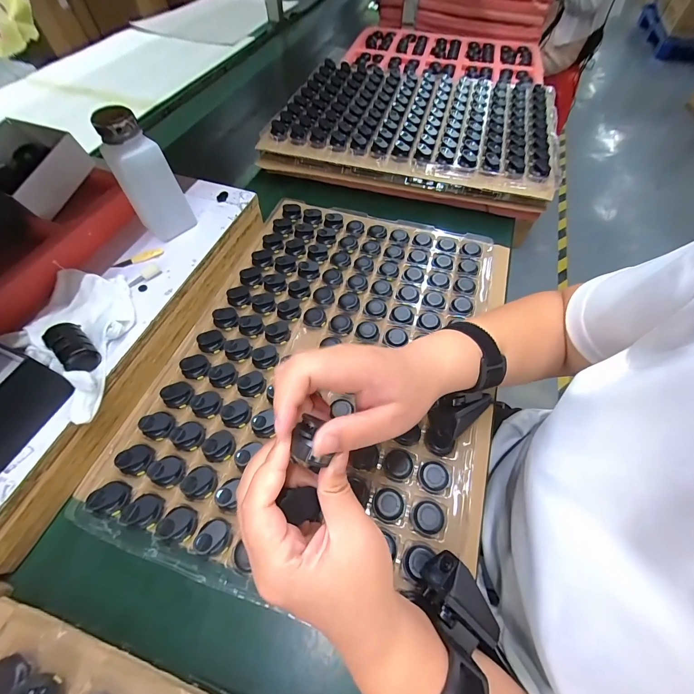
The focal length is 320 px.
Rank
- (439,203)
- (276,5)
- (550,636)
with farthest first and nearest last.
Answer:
(276,5)
(439,203)
(550,636)

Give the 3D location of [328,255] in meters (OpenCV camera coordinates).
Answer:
(-0.028, -0.138, 0.486)

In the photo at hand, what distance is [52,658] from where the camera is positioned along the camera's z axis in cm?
23.6

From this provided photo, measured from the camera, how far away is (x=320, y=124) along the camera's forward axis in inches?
22.48

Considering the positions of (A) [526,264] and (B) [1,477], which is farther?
(A) [526,264]

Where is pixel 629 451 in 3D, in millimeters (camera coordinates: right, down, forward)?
(178, 66, 203)

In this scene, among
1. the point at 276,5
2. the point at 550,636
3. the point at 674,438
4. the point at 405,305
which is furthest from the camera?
the point at 276,5

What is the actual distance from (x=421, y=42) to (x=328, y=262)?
2.812 feet

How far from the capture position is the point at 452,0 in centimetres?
81.4

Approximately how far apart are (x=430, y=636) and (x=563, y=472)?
0.15 metres

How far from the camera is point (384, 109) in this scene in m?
0.62

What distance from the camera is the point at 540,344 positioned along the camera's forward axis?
31.2 cm

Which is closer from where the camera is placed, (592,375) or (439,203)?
(592,375)

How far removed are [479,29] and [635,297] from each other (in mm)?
1018

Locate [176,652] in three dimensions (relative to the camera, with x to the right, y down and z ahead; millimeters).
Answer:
(-137, 245, 258)

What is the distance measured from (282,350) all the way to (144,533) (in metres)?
0.22

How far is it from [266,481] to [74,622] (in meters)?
0.26

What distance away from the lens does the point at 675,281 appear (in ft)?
0.69

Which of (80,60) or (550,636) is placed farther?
(80,60)

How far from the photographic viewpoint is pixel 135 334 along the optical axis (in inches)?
13.50

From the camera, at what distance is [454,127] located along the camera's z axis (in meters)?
0.56

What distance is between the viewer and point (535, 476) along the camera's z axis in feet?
0.86

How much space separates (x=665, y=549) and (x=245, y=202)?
535 millimetres
